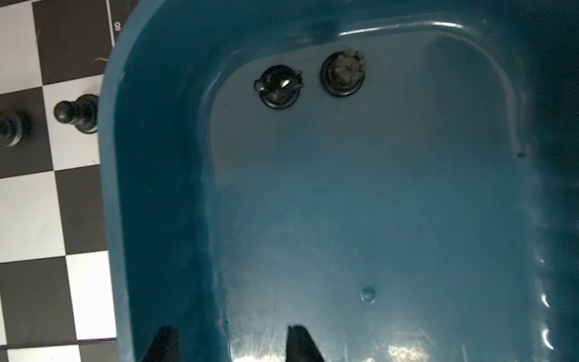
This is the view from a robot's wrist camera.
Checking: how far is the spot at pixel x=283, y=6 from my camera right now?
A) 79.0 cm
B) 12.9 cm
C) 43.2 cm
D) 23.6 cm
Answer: B) 12.9 cm
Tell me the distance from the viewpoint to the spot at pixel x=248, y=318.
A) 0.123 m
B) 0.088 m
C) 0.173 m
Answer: C) 0.173 m
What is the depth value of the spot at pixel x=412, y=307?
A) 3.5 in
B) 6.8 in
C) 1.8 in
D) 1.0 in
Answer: B) 6.8 in
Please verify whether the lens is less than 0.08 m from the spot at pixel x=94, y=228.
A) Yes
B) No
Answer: B) No
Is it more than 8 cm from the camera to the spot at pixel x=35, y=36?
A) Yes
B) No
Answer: A) Yes
